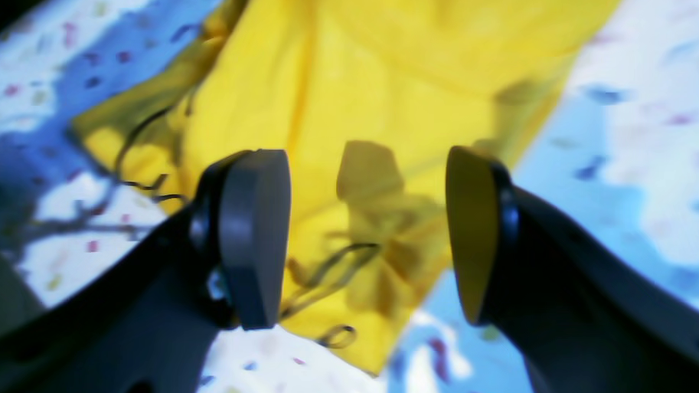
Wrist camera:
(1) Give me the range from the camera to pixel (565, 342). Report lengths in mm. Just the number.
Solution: 69
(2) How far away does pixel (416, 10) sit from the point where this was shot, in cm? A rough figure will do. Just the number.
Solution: 22
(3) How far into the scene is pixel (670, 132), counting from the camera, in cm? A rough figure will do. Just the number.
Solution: 19
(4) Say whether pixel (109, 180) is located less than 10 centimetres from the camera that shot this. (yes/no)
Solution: No
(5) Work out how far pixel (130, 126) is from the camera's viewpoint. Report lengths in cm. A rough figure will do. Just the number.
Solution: 25
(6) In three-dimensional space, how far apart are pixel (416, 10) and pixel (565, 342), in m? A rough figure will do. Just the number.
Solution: 0.20
